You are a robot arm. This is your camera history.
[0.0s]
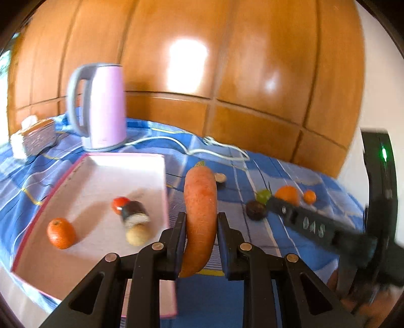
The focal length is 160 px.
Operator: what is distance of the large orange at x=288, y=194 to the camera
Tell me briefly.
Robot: Looks like 16.9 cm.
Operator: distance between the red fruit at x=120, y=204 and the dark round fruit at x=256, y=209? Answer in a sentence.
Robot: They're about 21.5 cm apart.
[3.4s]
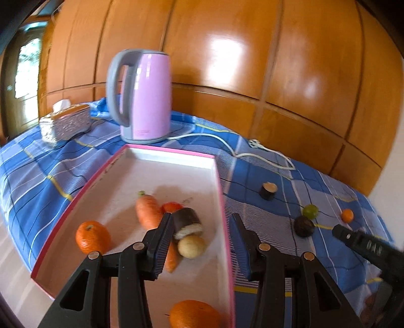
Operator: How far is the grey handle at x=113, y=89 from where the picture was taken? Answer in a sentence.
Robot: I'd say 24.6 cm.
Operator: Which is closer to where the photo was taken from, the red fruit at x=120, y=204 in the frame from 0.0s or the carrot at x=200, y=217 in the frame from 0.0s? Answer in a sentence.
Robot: The carrot is in front.
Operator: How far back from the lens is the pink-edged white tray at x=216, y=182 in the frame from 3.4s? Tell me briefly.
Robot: Approximately 24.2 cm.
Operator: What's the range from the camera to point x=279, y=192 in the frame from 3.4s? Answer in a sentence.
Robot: The camera is 31.1 cm from point x=279, y=192 in the frame from 3.4s.
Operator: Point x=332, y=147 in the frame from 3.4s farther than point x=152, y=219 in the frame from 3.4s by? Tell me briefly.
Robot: 27.8 cm, approximately.
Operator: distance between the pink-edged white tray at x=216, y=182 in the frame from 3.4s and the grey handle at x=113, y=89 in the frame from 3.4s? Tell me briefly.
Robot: roughly 27.7 cm
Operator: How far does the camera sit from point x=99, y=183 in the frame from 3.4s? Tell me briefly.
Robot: Close to 20.5 cm.
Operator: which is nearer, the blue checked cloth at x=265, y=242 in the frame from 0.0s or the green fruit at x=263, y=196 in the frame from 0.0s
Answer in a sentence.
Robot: That would be the blue checked cloth.
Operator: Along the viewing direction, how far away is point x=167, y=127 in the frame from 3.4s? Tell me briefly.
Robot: 40.5 cm or so.
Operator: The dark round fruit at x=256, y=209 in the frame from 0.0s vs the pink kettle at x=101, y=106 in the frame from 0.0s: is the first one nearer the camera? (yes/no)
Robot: Yes.
